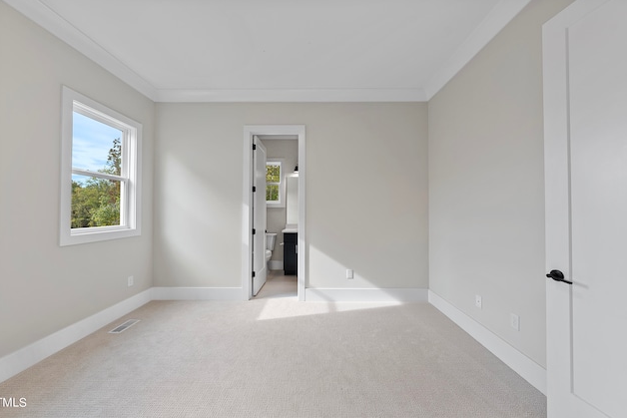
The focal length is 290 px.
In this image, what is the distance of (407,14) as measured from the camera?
221 centimetres

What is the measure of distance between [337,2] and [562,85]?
1.53 m

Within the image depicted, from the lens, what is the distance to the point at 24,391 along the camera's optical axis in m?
1.82

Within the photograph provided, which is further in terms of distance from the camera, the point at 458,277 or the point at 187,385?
the point at 458,277

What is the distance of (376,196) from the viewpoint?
3.67 meters

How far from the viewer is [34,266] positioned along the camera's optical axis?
2.15 meters

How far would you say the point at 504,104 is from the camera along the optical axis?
7.17 ft

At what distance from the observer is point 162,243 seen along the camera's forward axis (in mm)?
3689

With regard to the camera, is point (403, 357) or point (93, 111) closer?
point (403, 357)

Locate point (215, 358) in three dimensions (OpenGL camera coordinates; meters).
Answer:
(-0.77, -1.18, -2.24)

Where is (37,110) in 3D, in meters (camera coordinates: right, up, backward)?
(-2.10, 0.75, -2.17)

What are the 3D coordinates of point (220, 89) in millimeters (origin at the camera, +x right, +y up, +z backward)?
(-1185, 1519, -3619)

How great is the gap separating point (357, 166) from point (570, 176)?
94.1 inches

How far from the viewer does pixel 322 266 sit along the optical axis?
367 cm

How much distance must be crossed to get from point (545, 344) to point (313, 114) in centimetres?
318

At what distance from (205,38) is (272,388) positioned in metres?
2.86

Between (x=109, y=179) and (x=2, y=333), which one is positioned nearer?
(x=2, y=333)

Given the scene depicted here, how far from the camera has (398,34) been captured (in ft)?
8.08

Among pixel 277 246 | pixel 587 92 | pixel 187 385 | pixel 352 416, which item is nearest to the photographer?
pixel 587 92

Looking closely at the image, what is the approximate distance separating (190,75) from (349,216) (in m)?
2.52

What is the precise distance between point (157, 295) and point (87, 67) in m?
2.65

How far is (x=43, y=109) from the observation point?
221 cm

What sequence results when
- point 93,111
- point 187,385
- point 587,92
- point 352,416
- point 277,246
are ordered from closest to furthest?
1. point 587,92
2. point 352,416
3. point 187,385
4. point 93,111
5. point 277,246
